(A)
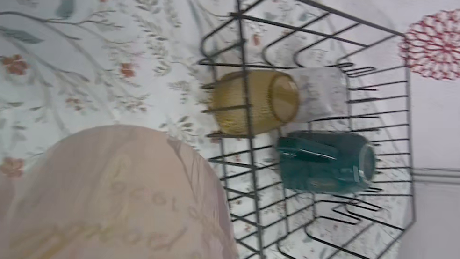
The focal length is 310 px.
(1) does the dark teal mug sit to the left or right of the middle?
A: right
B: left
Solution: A: right
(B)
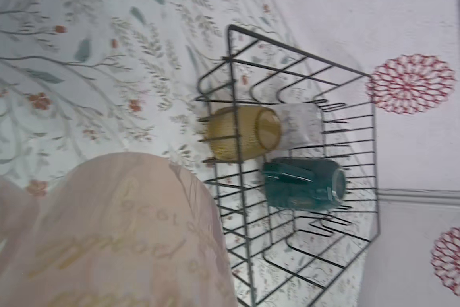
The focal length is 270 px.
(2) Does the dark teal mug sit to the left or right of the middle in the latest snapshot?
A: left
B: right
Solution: B: right
